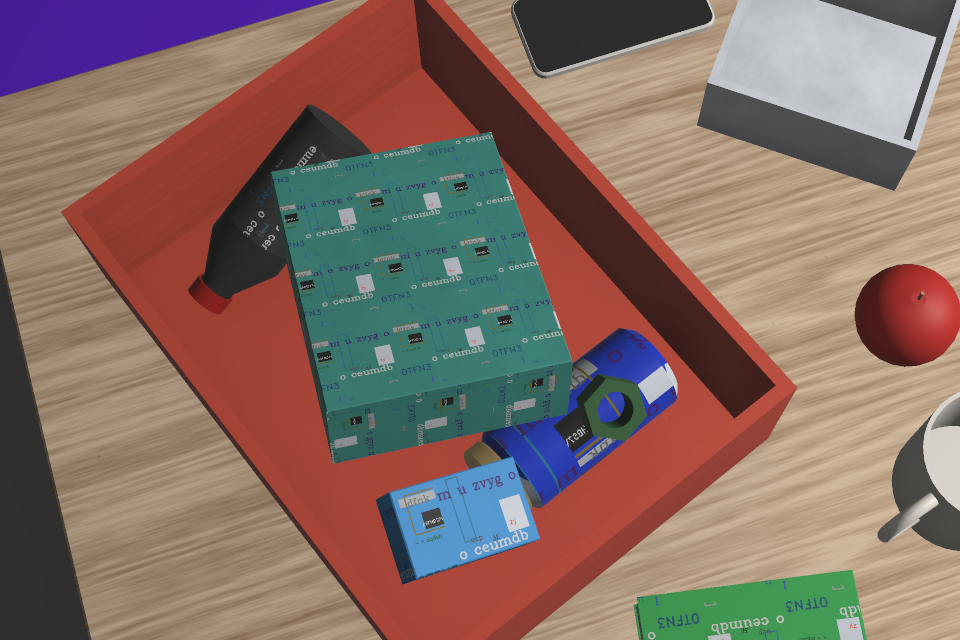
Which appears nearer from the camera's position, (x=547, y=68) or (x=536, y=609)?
(x=536, y=609)

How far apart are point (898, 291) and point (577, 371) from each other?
0.229 metres

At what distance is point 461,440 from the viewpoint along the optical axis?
1086 mm

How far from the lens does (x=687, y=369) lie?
1.100m

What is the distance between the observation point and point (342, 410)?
2.946 feet

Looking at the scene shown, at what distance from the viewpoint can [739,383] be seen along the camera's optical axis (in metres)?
1.030

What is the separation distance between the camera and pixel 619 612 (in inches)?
41.13

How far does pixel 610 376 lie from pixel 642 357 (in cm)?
3.1

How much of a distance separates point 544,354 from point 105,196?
12.89 inches

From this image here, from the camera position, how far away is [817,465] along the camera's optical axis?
3.533 feet

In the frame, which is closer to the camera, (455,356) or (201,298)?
(455,356)

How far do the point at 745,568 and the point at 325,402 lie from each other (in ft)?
1.108

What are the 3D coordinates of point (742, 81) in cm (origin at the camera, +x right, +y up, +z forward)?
(20.3, 18.4, 117.9)

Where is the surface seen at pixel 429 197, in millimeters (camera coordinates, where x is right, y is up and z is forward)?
(-33, 80, 994)

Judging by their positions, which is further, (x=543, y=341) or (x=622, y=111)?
(x=622, y=111)

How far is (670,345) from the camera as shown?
1104 millimetres

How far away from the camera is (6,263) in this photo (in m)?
1.143
